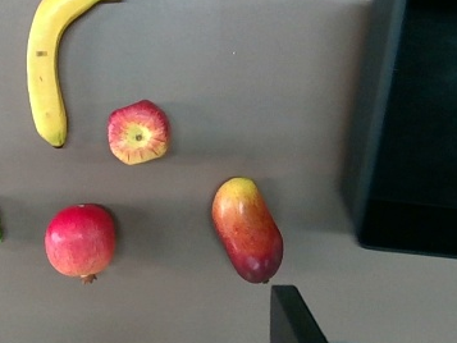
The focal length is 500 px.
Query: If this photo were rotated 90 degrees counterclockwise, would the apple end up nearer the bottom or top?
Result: bottom
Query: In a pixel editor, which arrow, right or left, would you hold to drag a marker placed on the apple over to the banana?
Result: left
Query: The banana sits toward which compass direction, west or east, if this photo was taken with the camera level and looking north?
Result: west
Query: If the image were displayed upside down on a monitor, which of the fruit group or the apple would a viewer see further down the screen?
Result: the apple
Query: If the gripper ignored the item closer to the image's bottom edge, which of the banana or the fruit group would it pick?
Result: the banana
